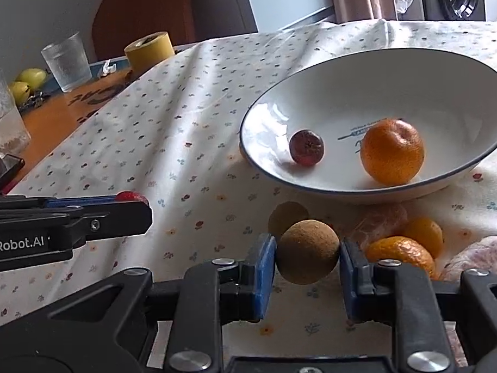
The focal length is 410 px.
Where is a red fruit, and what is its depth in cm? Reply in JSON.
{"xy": [305, 145], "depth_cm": 29.7}
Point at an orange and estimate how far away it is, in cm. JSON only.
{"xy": [390, 150], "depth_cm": 25.0}
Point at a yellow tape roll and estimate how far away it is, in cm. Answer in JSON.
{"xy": [151, 49], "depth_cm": 61.5}
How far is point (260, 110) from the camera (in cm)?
33.6
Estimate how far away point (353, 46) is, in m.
0.521
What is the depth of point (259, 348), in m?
0.192
